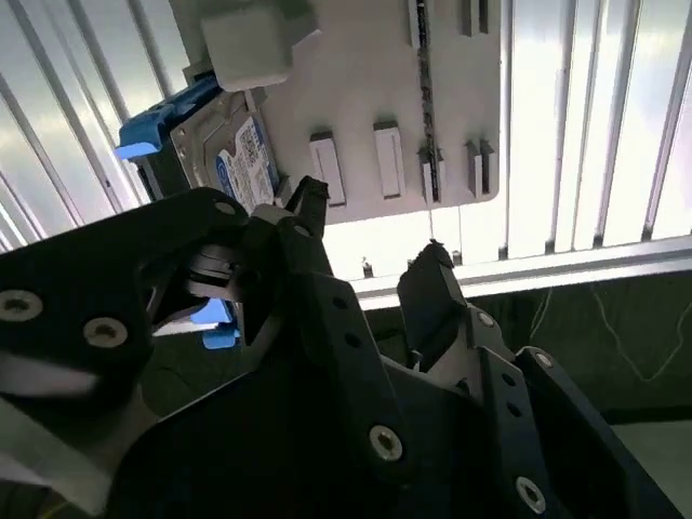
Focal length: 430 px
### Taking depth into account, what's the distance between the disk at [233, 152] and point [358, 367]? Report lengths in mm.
189 mm.

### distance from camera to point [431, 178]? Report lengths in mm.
310 mm.

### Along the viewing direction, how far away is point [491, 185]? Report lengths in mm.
310 mm.

